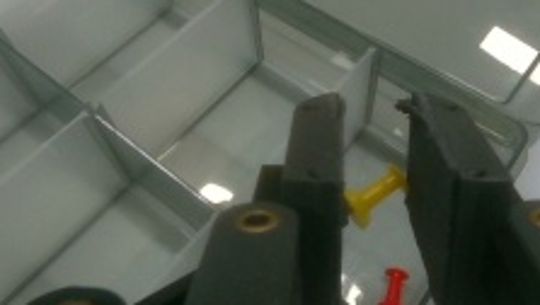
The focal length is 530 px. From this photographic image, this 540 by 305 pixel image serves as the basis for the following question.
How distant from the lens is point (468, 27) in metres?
0.20

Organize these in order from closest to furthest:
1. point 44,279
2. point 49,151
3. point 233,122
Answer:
point 49,151 → point 44,279 → point 233,122

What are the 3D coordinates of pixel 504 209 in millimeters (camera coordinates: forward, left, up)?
(70, -32, -8)

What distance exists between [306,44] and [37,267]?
0.380ft

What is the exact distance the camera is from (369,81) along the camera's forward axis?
0.513ft

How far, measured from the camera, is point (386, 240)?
162 millimetres

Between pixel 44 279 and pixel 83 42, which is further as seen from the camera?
pixel 83 42

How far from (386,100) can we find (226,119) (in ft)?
0.19

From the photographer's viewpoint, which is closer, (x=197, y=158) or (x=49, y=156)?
(x=49, y=156)

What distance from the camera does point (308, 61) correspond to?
197mm

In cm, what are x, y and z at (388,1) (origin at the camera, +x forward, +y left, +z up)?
(21.2, -5.0, 6.3)

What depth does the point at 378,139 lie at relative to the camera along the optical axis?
177 mm

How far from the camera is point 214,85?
0.607ft

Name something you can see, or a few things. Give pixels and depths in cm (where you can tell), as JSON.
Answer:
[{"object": "yellow pushpin", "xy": [374, 194]}, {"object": "red pushpin", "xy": [393, 291], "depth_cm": 14.9}]

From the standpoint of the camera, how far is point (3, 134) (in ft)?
0.63

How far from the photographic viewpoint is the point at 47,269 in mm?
167

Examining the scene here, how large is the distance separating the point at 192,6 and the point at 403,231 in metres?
0.12

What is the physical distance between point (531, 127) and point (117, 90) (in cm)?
13.4
